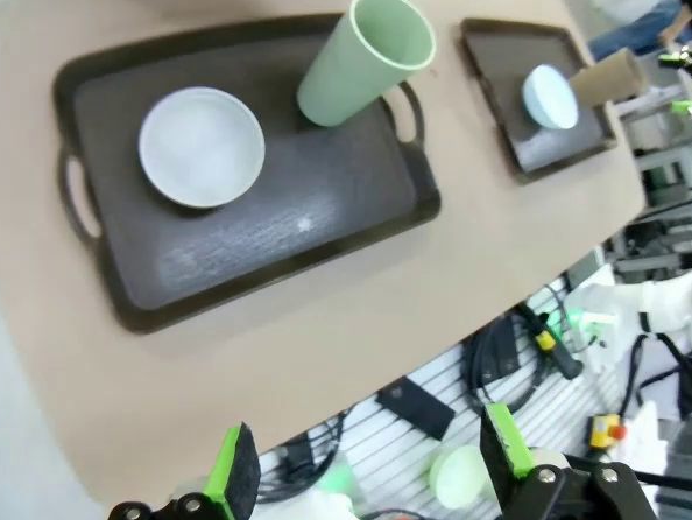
distance from camera to the white bowl at pixel 203,147: 39.6 cm
measured distance the upright pale green cup at pixel 364,60 to pixel 216,174: 18.2 cm
farther from lens, pixel 216,174 or the upright pale green cup at pixel 364,60: pixel 216,174
distance camera to pixel 224,209: 42.3 cm
pixel 607,421 range from camera: 90.9 cm
which farther pixel 90,307 vs pixel 202,50: pixel 202,50
